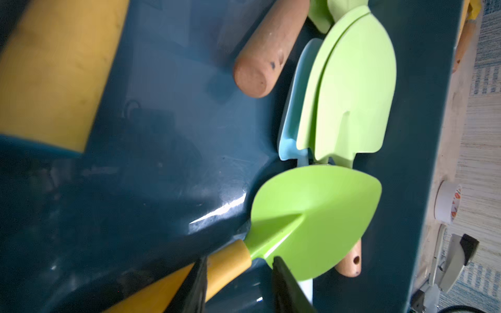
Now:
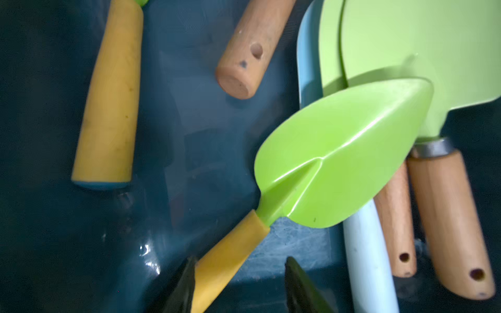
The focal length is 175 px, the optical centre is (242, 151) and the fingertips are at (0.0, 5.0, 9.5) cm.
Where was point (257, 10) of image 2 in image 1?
[284, 23]
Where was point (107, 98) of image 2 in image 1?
[82, 19]
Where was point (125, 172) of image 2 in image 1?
[83, 139]
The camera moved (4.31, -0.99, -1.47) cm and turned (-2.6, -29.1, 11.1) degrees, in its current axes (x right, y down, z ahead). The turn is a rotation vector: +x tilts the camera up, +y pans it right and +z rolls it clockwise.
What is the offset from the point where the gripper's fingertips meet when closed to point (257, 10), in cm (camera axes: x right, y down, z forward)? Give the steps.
Match in image 1: (284, 23)
Lens distortion: small
Corrected for the turn = (284, 23) rotated by (2.6, 29.1, -11.1) degrees = (367, -45)
Disparity in x = 367 - 257 = 110 px
Pixels from centre = 367 - 242 = 125 px
Depth = (focal length × move right - pixels from centre × move ahead) / disparity = (175 × 4.31 - 125 × (-1.47)) / 110 = (754.25 - (-183.75)) / 110 = 938 / 110 = 8.5 cm
Right of the camera ≈ 0.7 cm
Down from the camera ≈ -6.5 cm
From the fingertips = (right, down, depth) - fingertips = (0.7, -6.5, 8.5) - (0.0, 5.0, 9.5) = (0.7, -11.5, -1.0) cm
Between the fingers? no
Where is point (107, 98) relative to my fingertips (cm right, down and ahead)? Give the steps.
Match in image 1: (82, 19)
Lens distortion: small
Corrected for the turn = (82, 19) rotated by (2.6, 29.1, -11.1) degrees = (182, 62)
Disparity in x = 182 - 107 = 75 px
Pixels from centre = 182 - 242 = -60 px
Depth = (focal length × move right - pixels from centre × move ahead) / disparity = (175 × 4.31 - (-60) × (-1.47)) / 75 = (754.25 - 88.2) / 75 = 666.05 / 75 = 8.9 cm
Right of the camera = (x - centre x) × depth / focal length = (107 - 242) × 8.9 / 175 = -6.9 cm
Down from the camera = (y - centre y) × depth / focal length = (98 - 151) × 8.9 / 175 = -2.7 cm
From the fingertips = (right, down, depth) - fingertips = (-6.9, -2.7, 8.9) - (0.0, 5.0, 9.5) = (-6.9, -7.7, -0.6) cm
Between the fingers? no
